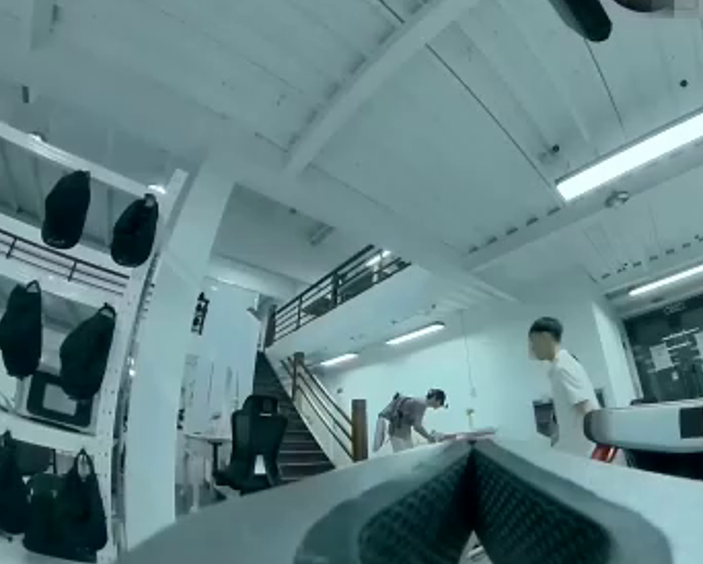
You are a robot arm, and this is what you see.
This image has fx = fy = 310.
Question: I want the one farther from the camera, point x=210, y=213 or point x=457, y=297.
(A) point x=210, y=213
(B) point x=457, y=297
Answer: B

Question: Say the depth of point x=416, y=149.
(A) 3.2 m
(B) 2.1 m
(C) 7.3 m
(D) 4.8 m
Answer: B

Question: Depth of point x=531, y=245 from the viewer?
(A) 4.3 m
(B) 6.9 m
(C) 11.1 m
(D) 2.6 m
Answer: D

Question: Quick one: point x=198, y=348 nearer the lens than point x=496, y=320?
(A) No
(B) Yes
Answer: A

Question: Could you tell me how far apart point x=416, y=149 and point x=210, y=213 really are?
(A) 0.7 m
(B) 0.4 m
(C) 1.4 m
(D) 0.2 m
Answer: C

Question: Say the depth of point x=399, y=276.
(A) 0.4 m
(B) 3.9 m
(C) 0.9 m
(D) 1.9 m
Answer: B

